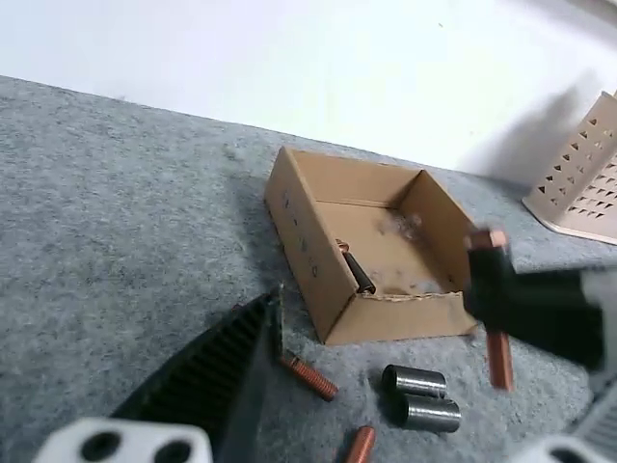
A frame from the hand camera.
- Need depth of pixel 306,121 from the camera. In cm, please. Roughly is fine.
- I'd estimate 49 cm.
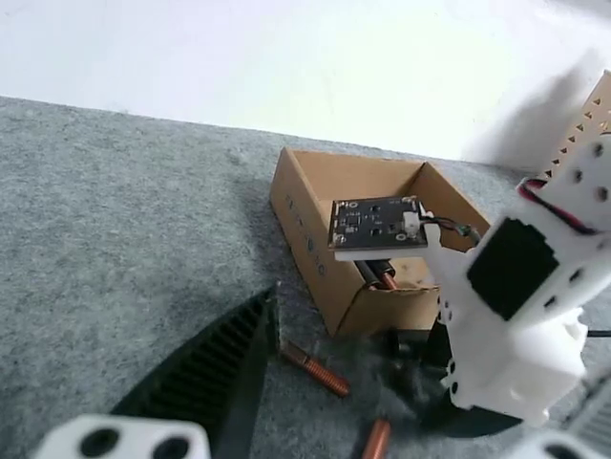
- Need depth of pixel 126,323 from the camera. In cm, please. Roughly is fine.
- I'd estimate 24 cm.
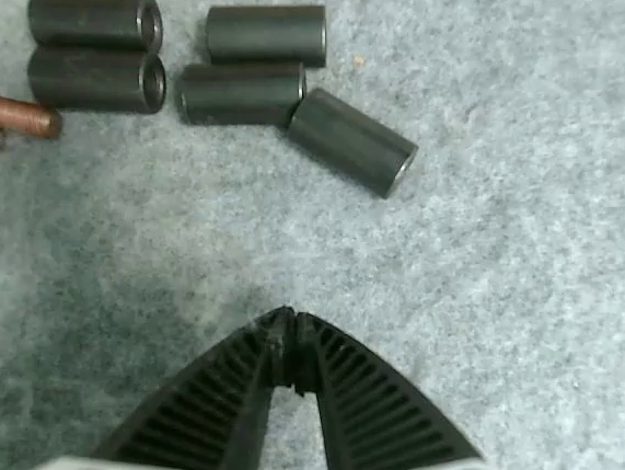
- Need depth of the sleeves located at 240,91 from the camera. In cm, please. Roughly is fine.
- I'd estimate 14 cm.
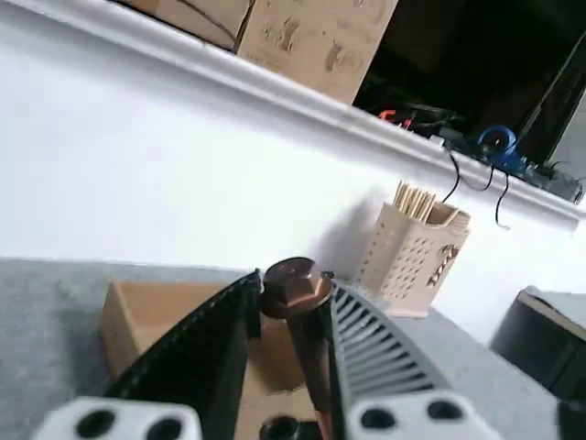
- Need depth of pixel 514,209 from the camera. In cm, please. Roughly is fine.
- I'd estimate 89 cm.
